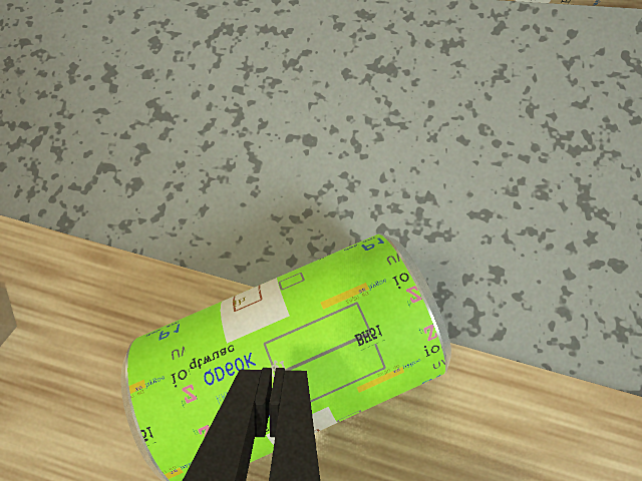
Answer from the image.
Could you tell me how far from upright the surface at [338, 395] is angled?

46°

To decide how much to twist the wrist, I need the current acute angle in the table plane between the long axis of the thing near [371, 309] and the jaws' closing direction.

24°

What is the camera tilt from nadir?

16°

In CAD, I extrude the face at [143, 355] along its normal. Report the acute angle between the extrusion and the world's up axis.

38°

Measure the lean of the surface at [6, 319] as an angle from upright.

0°

